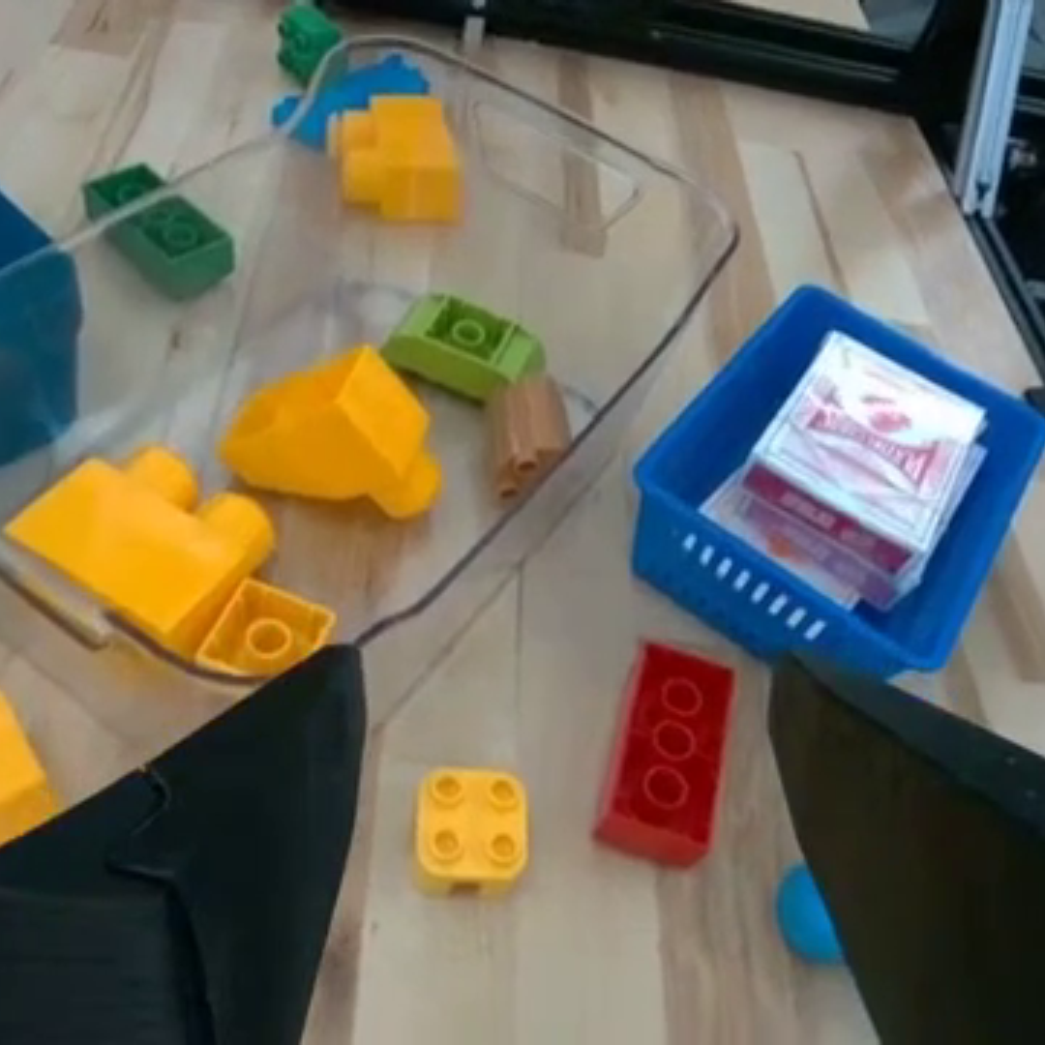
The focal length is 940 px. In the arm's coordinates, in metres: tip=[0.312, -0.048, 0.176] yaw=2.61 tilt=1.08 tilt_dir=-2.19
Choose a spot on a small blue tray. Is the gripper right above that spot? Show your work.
Small blue tray: pixel (724, 567)
Going straight down, the gripper lands: below the image
Gap right in the image ≈ 0.091 m
Gap up in the image ≈ 0.145 m
Image right, in the arm's axes = (cos(yaw), sin(yaw)) = (cos(2.61), sin(2.61)) = (-0.862, 0.507)
Image up, in the arm's axes = (-sin(yaw), cos(yaw)) = (-0.507, -0.862)
Move = gap right * image right + gap up * image up = 0.091 * (-0.862, 0.507) + 0.145 * (-0.507, -0.862) = (-0.152, -0.079) m
New position = tip + move = (0.312, -0.048) + (-0.152, -0.079) = (0.160, -0.127) m
Distance to move = sqrt((-0.152)^2 + (-0.079)^2) = 0.171 m
Lined up (within 0.02 m)? 0.171 >= 0.02, so no
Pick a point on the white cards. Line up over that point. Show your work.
White cards: pixel (857, 462)
Going straight down, the gripper lands: below the image
Gap right in the image ≈ 0.137 m
Gap up in the image ≈ 0.181 m
Image right, in the arm's axes = (cos(yaw), sin(yaw)) = (cos(2.61), sin(2.61)) = (-0.862, 0.507)
Image up, in the arm's axes = (-sin(yaw), cos(yaw)) = (-0.507, -0.862)
Move = gap right * image right + gap up * image up = 0.137 * (-0.862, 0.507) + 0.181 * (-0.507, -0.862) = (-0.210, -0.087) m
New position = tip + move = (0.312, -0.048) + (-0.210, -0.087) = (0.102, -0.135) m
Distance to move = sqrt((-0.210)^2 + (-0.087)^2) = 0.227 m
Lined up before moving (within 0.02 m)? 0.227 >= 0.02, so no
